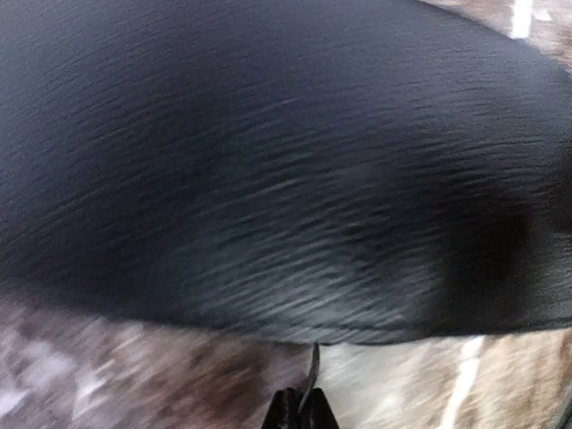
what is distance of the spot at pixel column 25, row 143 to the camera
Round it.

8 cm.

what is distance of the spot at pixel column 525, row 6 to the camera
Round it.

13 cm.

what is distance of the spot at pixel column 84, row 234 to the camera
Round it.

8 cm.

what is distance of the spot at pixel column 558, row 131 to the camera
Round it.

11 cm.

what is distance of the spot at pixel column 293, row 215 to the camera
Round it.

9 cm.

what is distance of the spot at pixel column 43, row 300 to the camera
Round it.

9 cm.

